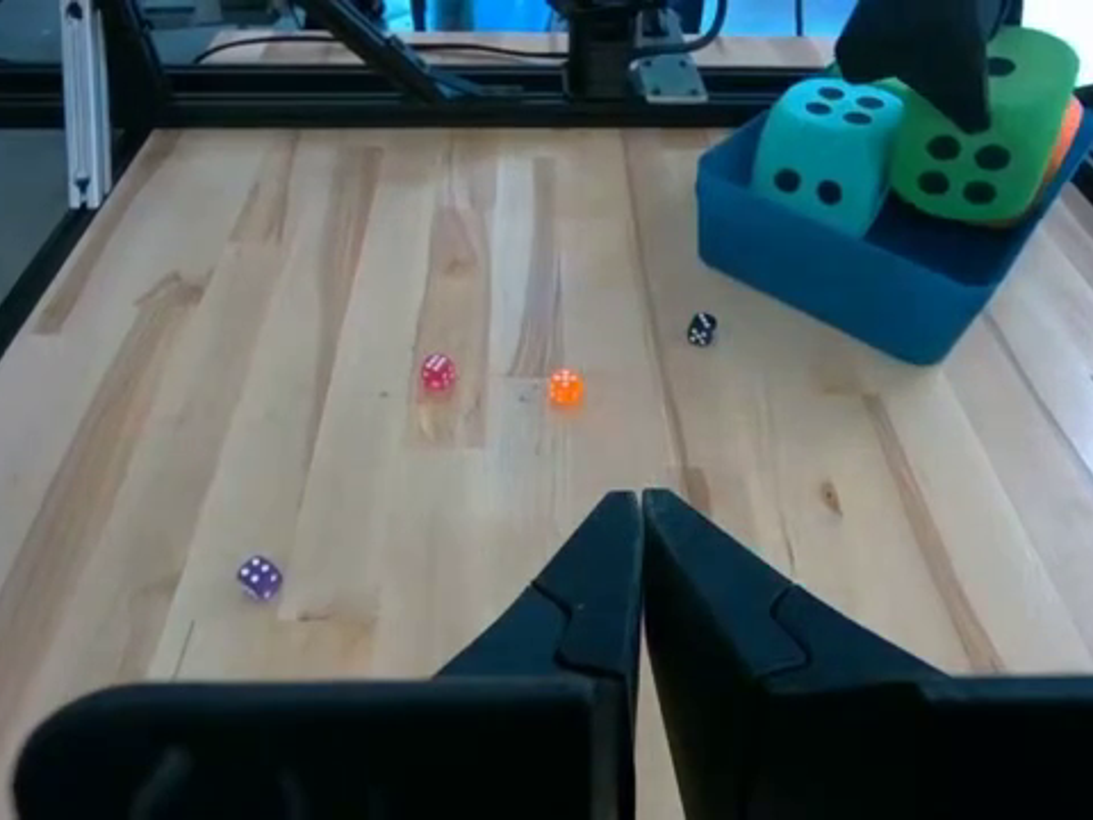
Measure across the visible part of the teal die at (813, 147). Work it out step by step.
Real size ≈ 7.8 cm
Edge pixels: (761, 134), (887, 166)
Apparent size = √((887 - 761)² + (166 - 134)²) = 130 px
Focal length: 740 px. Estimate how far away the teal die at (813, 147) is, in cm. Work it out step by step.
Distance from the camera = focal length × real size / apparent size = 740 × 7.8 / 130 = 44.4 cm
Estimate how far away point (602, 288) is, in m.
0.47
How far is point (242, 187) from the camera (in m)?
0.54
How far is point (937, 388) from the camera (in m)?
0.42
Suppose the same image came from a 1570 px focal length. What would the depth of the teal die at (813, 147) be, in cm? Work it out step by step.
Distance from the camera = focal length × real size / apparent size = 1570 × 7.8 / 130 = 94.2 cm
